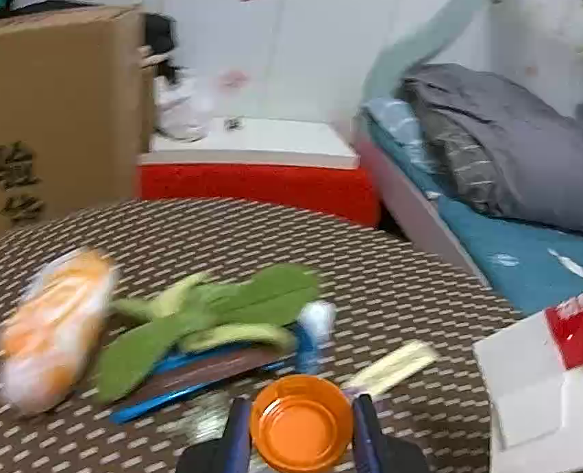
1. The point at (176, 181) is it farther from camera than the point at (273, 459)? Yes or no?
Yes.
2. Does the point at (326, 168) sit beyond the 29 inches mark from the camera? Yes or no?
Yes.
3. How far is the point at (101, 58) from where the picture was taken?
24.8 inches.
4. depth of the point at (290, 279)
9.4 inches.
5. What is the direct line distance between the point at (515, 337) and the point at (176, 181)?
44.2 inches.
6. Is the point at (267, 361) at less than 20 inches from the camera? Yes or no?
Yes.
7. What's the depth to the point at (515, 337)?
6.7 inches.
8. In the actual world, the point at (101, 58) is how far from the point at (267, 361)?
25.4 inches.
